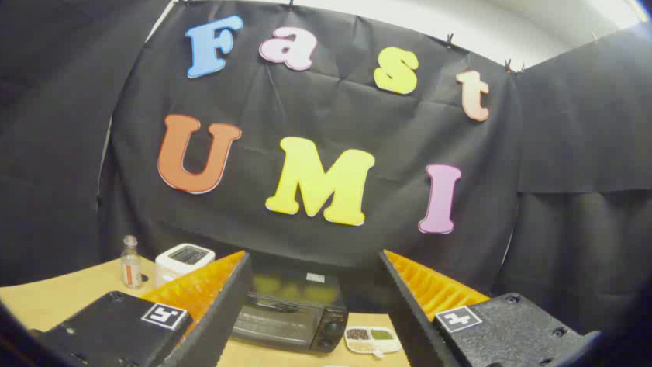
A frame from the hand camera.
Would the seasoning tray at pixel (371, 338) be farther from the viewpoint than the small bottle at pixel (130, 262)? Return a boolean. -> true
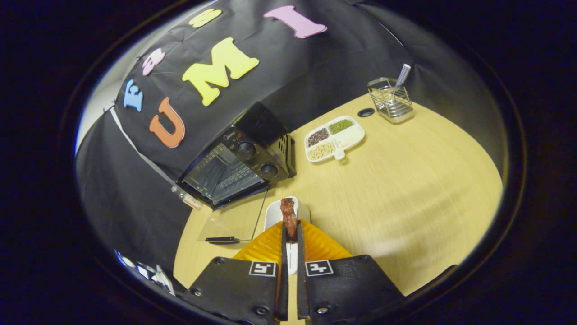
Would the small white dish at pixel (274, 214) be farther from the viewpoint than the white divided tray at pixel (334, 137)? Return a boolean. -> false
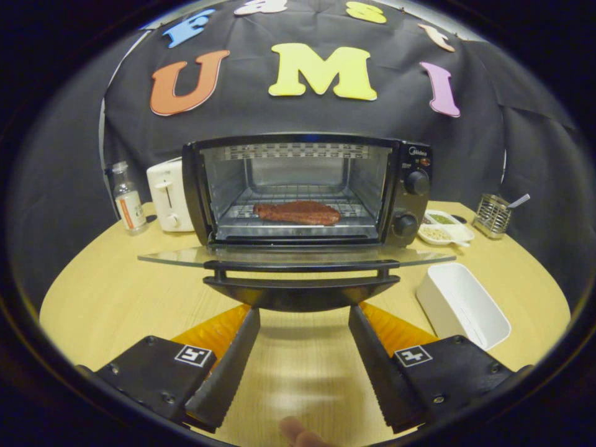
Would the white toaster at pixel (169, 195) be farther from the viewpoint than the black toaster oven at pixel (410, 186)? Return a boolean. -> true
